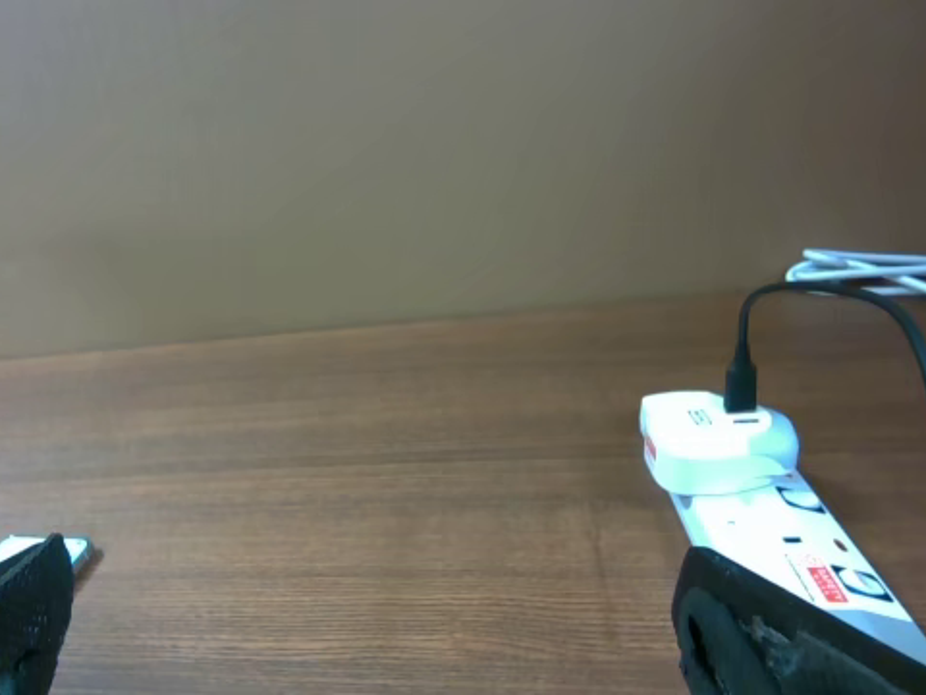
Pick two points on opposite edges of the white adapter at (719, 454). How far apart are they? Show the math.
Actual size ≈ 5.3 cm
Edges: (719, 396), (719, 493)
Apparent size = 493 - 396 = 97 px
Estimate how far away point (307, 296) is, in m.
0.633
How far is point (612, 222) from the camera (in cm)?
57.2
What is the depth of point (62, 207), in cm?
61.4
